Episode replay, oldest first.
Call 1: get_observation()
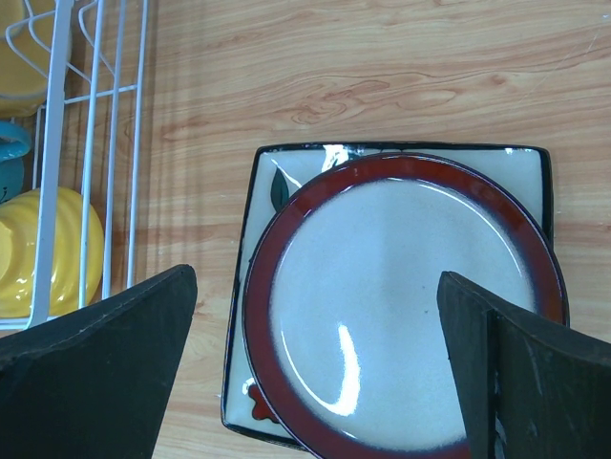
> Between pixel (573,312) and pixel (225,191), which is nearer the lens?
pixel (573,312)
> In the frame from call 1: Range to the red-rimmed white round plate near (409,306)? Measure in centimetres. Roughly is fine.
26
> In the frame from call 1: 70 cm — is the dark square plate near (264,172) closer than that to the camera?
Yep
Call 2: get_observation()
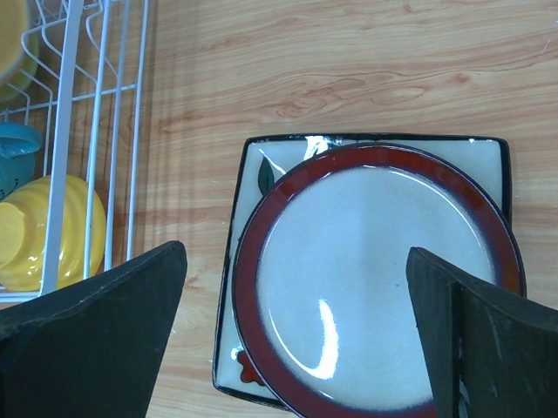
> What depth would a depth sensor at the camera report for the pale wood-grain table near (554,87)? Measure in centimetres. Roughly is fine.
27
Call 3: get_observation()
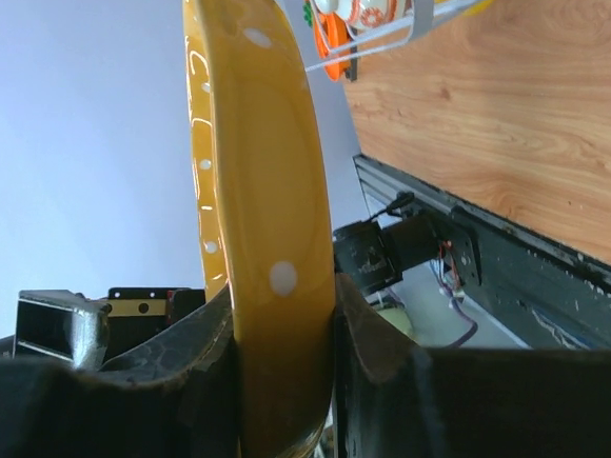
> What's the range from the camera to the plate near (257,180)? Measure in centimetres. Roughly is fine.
9
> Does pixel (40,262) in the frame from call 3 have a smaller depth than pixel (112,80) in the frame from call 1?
Nope
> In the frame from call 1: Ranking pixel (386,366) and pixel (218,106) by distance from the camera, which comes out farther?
pixel (218,106)
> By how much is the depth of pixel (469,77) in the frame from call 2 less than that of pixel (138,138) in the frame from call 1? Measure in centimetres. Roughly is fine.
7
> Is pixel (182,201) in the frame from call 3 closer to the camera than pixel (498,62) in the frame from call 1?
Nope
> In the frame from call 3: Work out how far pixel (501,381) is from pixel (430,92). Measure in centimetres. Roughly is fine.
47
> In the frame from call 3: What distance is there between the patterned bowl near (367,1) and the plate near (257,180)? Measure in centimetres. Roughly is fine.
35
